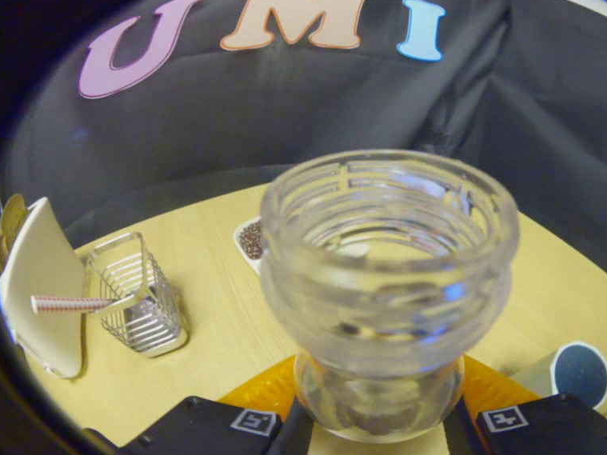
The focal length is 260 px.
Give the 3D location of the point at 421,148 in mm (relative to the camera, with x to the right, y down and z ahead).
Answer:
(362, -307, 757)

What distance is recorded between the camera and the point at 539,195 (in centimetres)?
69.0

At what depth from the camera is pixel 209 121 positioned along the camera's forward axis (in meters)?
0.509

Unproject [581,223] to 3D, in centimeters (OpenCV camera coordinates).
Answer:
(99.4, -5.3, 55.6)

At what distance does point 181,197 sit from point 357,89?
20.66 inches

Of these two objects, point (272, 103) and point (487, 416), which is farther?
point (272, 103)

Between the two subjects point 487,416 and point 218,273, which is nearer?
point 487,416

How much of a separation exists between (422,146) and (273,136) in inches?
19.01

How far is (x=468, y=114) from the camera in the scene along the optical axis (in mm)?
752

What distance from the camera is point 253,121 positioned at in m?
0.552

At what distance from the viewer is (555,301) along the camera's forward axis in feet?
0.713

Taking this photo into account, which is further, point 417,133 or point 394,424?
point 417,133

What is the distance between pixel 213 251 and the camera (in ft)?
1.081

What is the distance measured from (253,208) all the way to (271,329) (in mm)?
237

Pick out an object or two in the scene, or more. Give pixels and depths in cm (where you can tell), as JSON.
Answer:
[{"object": "light wooden table", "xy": [216, 336], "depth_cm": 22.5}, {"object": "striped straw", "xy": [73, 304]}, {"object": "white board", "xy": [44, 288]}, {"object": "orange coaster", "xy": [261, 390], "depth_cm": 9.4}, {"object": "clear bottle", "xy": [388, 272]}, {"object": "wire mesh basket", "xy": [136, 296]}]

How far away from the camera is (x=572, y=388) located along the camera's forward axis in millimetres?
82

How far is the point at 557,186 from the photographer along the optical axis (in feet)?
2.016

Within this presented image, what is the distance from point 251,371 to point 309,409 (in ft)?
0.429
